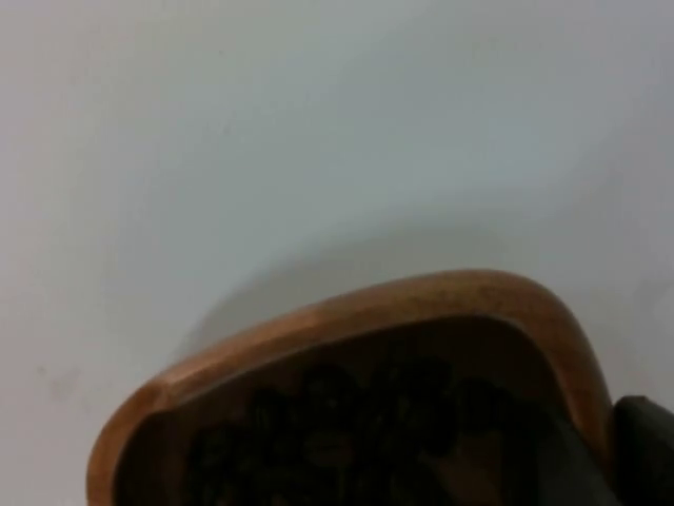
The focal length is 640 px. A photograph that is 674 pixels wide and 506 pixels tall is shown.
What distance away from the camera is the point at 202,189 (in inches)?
6.54

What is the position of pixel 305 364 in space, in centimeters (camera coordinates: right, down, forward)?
(-0.7, 2.1, 14.4)

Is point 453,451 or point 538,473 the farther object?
point 453,451

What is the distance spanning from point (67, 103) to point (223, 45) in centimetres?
4.3

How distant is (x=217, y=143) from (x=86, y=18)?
4.9 cm

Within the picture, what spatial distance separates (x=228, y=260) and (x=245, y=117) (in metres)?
0.038

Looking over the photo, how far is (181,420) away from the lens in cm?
14.2

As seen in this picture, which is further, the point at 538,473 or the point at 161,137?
the point at 161,137

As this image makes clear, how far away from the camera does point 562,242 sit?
6.46 inches

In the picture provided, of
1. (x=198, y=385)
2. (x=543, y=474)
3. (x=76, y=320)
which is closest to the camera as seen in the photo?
(x=543, y=474)

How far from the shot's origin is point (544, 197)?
0.165m

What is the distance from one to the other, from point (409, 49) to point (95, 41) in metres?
0.083

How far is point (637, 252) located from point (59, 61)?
0.157 meters

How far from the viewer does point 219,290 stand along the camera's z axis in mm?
163

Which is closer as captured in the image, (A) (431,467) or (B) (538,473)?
(B) (538,473)

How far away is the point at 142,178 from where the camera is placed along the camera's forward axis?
6.56 inches

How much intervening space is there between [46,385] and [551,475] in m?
0.124

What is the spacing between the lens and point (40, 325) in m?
0.163

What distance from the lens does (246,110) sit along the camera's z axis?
0.169 m

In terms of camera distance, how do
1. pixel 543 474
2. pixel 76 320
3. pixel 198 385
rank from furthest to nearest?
pixel 76 320, pixel 198 385, pixel 543 474

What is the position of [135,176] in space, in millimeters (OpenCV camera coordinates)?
(-52, -25, 167)

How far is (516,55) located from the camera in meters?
0.170

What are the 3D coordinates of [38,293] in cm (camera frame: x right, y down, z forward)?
(-7.5, 0.6, 16.3)
